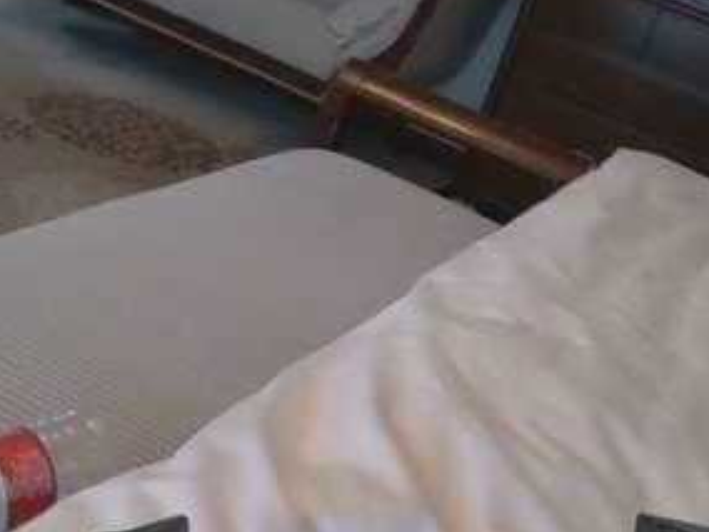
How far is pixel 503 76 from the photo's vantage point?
3032 millimetres

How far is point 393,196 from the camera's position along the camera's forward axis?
155.7 cm

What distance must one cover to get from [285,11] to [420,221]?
178.2 centimetres

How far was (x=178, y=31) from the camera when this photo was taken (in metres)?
3.139

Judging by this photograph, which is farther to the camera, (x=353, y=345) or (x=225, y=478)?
(x=353, y=345)

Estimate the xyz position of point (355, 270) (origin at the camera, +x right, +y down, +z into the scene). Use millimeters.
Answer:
(2, 6, 1215)

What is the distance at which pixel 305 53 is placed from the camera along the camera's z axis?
2995 millimetres

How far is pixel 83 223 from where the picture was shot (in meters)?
1.092

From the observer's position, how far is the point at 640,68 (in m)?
2.878

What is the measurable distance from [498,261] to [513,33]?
7.209ft

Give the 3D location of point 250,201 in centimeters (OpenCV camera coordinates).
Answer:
(-13.8, -8.6, 131.9)

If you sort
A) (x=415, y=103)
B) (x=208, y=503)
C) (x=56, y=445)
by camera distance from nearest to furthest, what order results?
(x=208, y=503) < (x=56, y=445) < (x=415, y=103)

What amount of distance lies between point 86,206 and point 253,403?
1.796 m

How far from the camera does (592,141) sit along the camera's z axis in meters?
2.978

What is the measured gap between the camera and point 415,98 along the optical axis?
1.714 metres

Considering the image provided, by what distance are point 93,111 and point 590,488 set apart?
2490 millimetres

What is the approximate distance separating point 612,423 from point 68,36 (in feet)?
10.258

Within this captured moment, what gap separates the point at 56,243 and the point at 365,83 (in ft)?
2.723

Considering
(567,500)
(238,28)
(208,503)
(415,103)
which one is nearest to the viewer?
(208,503)

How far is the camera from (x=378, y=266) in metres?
1.259

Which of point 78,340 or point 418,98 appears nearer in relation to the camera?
point 78,340

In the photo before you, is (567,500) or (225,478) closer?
(225,478)

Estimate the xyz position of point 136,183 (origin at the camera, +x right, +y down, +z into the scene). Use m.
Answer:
(-0.541, -0.204, 2.456)
